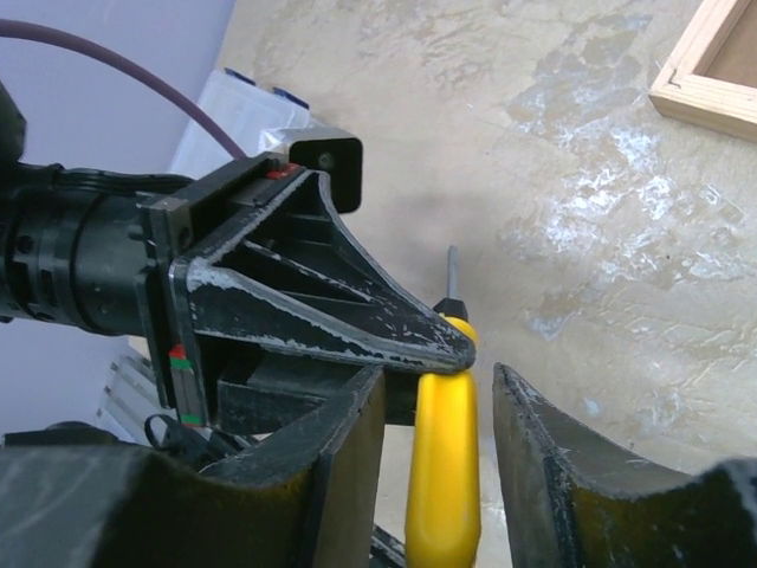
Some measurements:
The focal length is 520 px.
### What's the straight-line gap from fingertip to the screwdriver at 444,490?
approx 39mm

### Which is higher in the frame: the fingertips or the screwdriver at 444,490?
the fingertips

